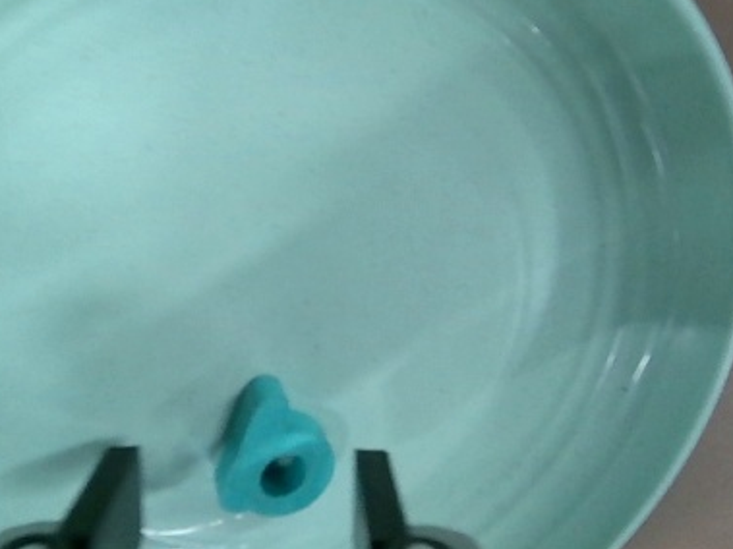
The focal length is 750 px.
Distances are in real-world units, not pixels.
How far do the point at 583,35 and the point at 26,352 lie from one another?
12.3 cm

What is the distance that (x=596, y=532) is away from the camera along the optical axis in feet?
0.639

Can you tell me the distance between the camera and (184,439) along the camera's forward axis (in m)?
0.164

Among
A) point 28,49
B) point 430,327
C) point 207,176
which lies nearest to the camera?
point 28,49

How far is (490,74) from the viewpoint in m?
0.146

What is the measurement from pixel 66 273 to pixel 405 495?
0.102 m

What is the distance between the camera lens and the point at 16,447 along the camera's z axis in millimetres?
149

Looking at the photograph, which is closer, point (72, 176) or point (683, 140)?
point (72, 176)

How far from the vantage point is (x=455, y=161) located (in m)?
0.154

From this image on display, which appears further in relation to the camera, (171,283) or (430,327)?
(430,327)

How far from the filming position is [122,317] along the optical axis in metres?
0.146

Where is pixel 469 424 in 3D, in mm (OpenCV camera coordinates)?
(24, 36, 188)

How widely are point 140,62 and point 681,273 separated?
123 millimetres

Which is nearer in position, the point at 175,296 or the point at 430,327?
the point at 175,296

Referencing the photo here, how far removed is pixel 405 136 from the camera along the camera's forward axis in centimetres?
14.8

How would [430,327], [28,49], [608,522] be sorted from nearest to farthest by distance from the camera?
[28,49] < [430,327] < [608,522]

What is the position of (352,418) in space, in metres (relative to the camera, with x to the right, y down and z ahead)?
(-0.004, 0.033, 0.177)

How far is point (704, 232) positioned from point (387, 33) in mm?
81

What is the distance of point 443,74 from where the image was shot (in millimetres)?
144

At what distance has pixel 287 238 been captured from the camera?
151 millimetres

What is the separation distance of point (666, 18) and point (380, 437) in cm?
10.9

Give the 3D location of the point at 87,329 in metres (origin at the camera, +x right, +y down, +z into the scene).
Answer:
(-0.055, 0.011, 0.145)

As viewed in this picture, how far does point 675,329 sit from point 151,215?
0.120 m
